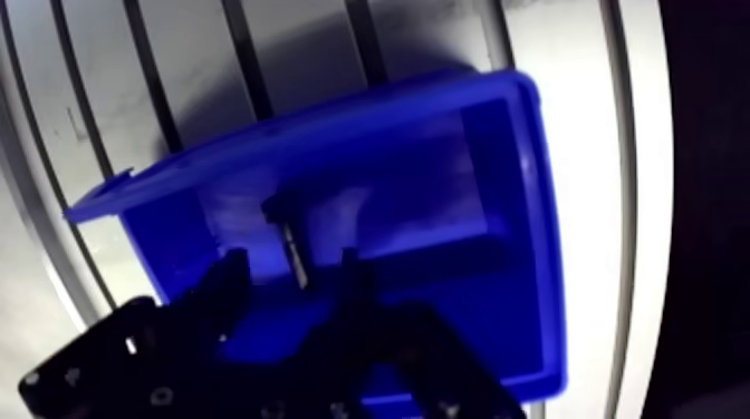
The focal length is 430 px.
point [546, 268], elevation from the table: 7.0 centimeters
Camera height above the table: 16.9 centimeters
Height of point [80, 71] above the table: 0.0 centimeters
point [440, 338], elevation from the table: 8.0 centimeters
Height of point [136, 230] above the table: 3.5 centimeters
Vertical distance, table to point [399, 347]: 7.9 centimeters
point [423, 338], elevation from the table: 8.0 centimeters
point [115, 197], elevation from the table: 7.2 centimeters
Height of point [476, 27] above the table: 0.0 centimeters
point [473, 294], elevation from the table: 2.2 centimeters
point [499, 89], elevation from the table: 7.3 centimeters
